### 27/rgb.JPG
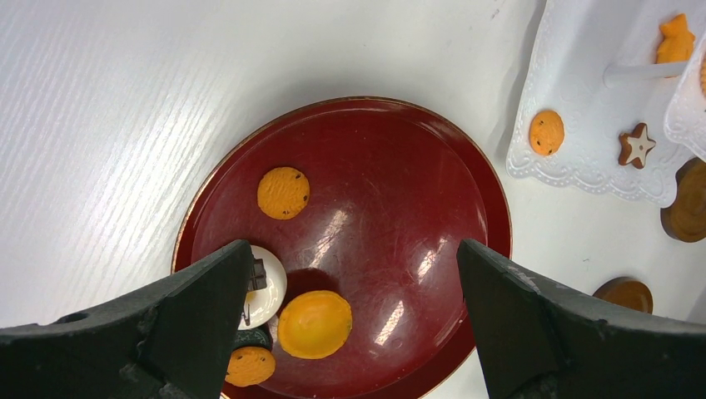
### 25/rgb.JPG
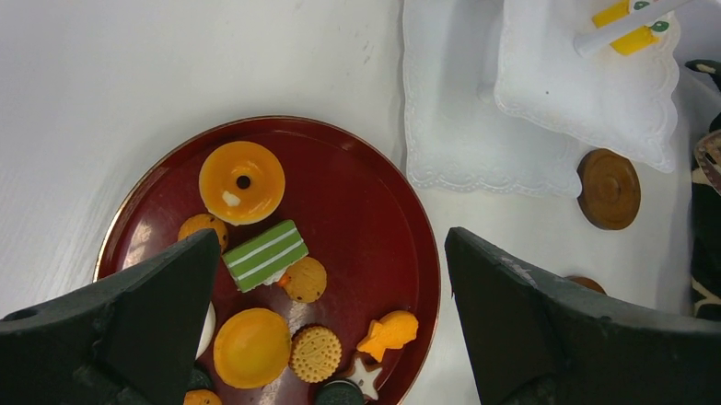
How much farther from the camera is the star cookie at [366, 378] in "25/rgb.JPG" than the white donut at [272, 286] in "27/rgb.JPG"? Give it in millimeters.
90 mm

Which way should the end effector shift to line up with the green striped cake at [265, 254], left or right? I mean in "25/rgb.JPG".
left

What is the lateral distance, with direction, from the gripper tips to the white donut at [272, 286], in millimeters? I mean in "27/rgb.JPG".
64 mm to the left

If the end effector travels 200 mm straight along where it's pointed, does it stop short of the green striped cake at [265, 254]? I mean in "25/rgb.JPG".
no

